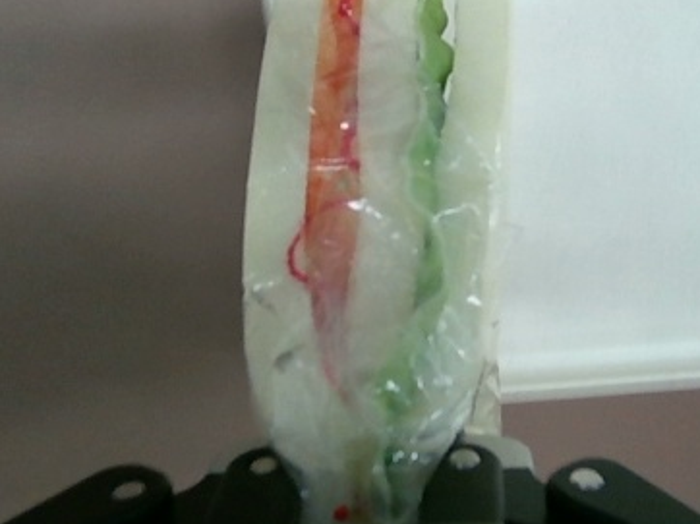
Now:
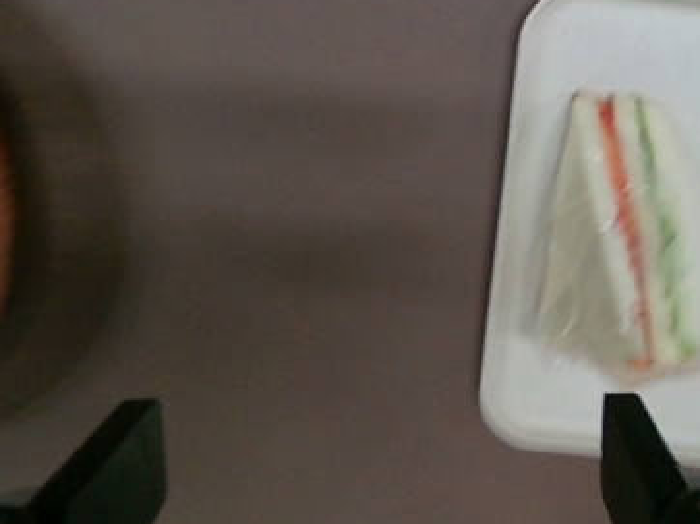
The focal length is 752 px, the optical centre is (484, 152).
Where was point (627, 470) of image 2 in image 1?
on the gripper
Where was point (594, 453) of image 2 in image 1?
[498, 401]
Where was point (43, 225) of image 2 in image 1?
out of view
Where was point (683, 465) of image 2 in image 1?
[622, 394]
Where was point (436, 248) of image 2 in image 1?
[203, 162]
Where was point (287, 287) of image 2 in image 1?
[8, 256]
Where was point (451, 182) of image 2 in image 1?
[198, 60]
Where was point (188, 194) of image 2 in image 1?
out of view
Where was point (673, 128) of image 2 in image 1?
out of view
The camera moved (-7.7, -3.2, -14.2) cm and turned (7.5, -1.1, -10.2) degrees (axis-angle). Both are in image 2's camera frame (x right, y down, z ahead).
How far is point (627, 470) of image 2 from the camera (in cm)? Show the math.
Same point in image 1: it moves with the camera, so can't triangulate
Depth ≈ 13.1 cm
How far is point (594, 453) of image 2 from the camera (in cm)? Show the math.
Same point in image 1: (498, 401)
Lens distortion: small
Without the rotation = (498, 401) rotated by (-7.5, 1.1, 10.2) degrees = (458, 515)
Shift in x = 458 - 594 = -136 px
Pixels from centre = 458 - 484 = -26 px
Depth = (focal length × move right - pixels from centre × move ahead) / shift = (752 × (-7.7) - (-26) × (-14.2)) / (-136) = (-5790.4 - 369.2) / (-136) = -6159.6 / (-136) = 45.3 cm
